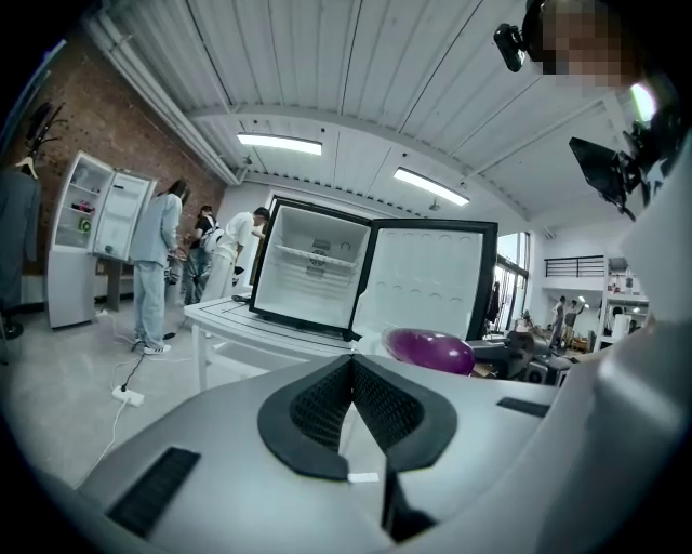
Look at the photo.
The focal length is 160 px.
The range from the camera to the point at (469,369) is 0.12 m.
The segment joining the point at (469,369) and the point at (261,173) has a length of 4.45 m.
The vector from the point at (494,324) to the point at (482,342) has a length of 5.22 m.
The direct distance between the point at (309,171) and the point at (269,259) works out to 3.07 m.
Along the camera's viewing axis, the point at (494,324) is 3.50 m out.
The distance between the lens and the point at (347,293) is 0.78 m.
